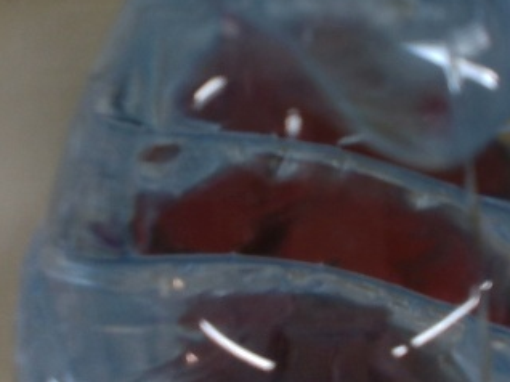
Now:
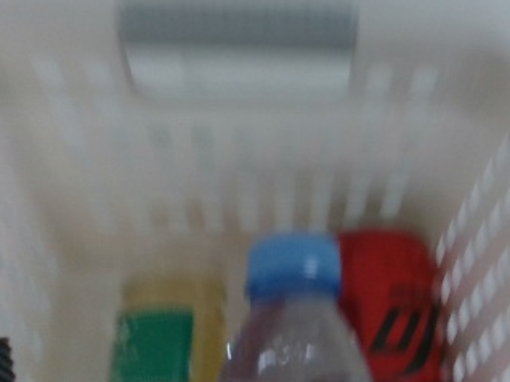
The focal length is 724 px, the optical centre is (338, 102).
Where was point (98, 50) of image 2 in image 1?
out of view
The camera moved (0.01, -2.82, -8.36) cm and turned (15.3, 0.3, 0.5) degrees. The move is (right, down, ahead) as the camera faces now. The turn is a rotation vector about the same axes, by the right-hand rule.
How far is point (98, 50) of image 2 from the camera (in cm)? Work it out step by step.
Match in image 1: out of view, so can't triangulate
Estimated depth: about 24.0 cm
